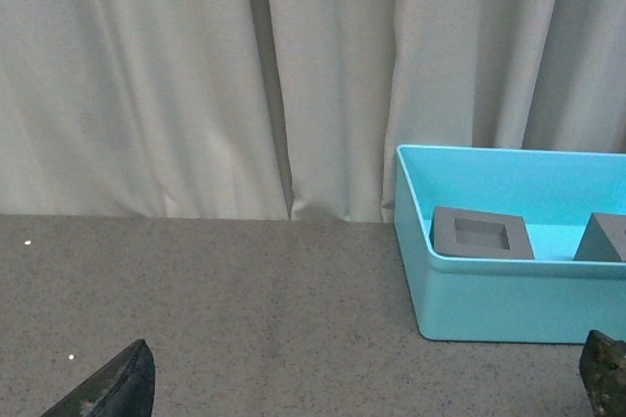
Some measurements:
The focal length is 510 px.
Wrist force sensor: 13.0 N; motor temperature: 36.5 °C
Q1. What's the left-right separation from the fingertips to the box @ <517, 303>? Don't use digits.
A1. right seventeen centimetres

Q2. How far away along the pointing direction is the box @ <517, 303> from the gripper fingertips? Don't use digits.
A2. twenty-nine centimetres

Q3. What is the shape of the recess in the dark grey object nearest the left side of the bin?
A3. Roughly square

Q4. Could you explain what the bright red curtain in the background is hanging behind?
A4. The curtain is pale grey rather than bright red, and it hangs behind the speckled surface and the blue bin.

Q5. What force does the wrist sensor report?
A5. 13.0 N

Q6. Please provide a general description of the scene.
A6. A light blue, open-topped bin holding two dark grey blocky objects stands on the right side of a speckled grey-brown surface. A pale curtain hangs in the background, and dark gripper fingers are visible at the lower edges of the view. The left side of the surface is mostly empty apart from a few small white spots.

